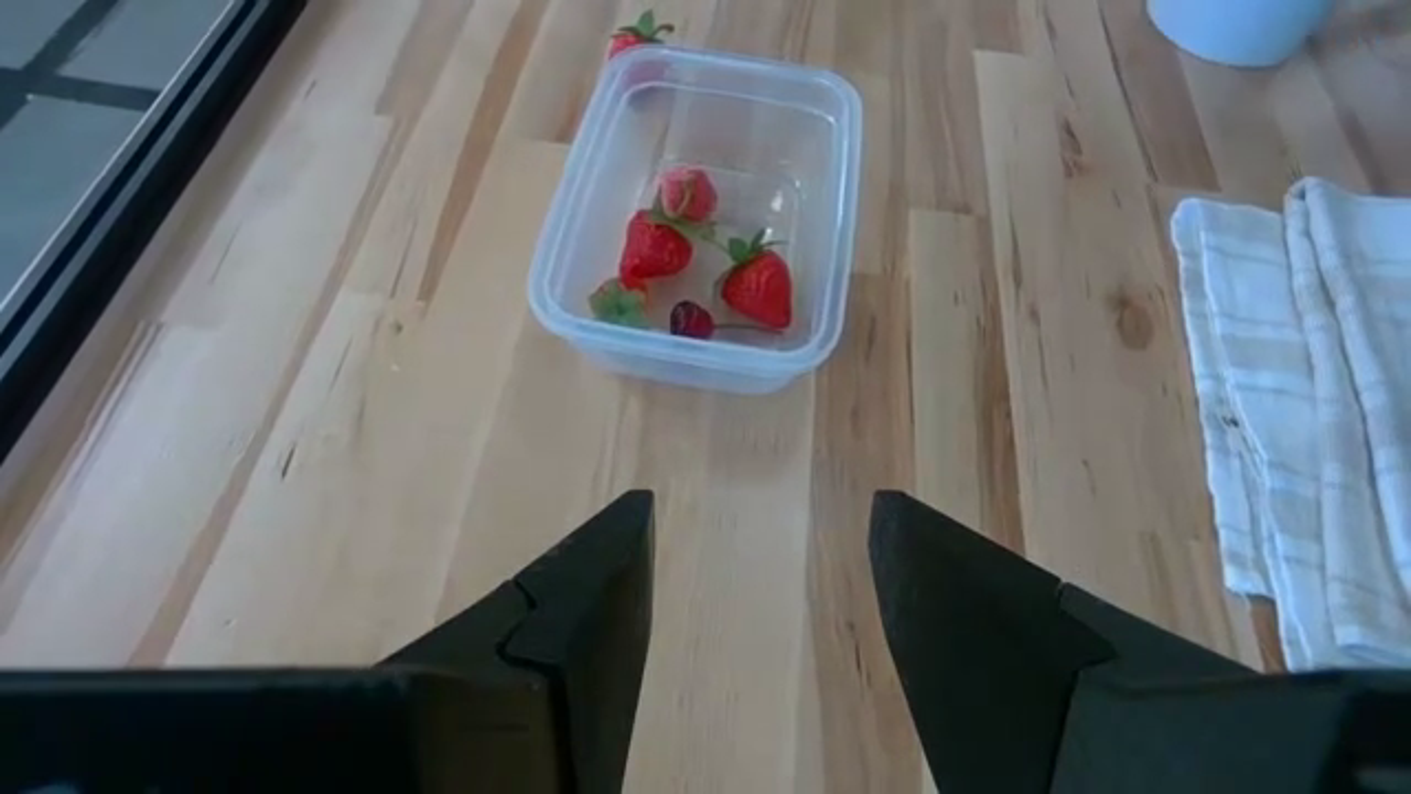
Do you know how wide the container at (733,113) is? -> ~0.125m
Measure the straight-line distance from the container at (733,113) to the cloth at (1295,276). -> ~0.288m
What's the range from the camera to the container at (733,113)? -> ~0.382m
